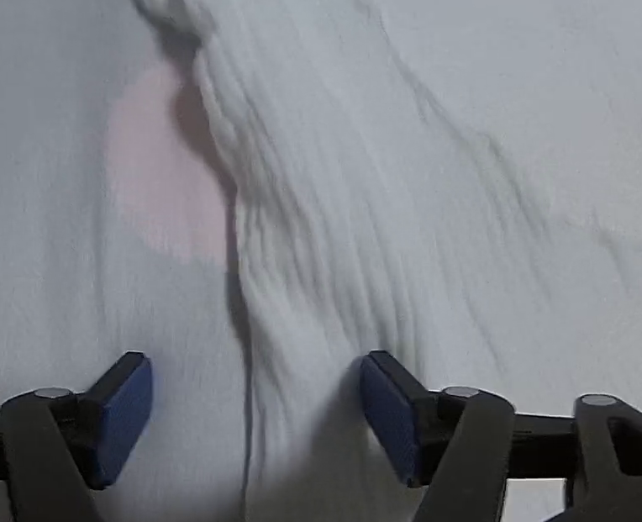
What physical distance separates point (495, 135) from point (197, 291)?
120 mm

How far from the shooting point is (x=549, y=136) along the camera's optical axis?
8.84 inches

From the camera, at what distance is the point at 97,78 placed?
0.575 feet

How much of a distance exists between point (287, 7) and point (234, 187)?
0.065 metres

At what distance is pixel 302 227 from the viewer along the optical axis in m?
0.160

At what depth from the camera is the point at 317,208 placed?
6.32 inches

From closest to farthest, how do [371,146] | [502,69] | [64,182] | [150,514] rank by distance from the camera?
[150,514] < [64,182] < [371,146] < [502,69]

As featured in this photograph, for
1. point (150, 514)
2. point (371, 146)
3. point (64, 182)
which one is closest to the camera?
point (150, 514)

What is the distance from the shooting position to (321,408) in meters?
0.157

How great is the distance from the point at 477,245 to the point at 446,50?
7.9cm

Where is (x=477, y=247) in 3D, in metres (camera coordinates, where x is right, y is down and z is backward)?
(0.050, -0.004, -0.195)

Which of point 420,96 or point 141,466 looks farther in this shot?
point 420,96

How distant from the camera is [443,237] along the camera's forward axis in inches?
7.56

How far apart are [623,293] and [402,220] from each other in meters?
0.096

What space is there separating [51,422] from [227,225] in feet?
0.297

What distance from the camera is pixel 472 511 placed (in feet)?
0.237

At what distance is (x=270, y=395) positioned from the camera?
0.157 metres

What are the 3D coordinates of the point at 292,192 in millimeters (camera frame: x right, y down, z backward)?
(-7, -18, -160)

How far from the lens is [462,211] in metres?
0.198

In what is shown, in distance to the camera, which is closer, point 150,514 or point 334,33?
point 150,514

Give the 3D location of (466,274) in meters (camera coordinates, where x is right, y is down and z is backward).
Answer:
(0.045, 0.004, -0.191)

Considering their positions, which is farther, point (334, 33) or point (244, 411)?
point (334, 33)
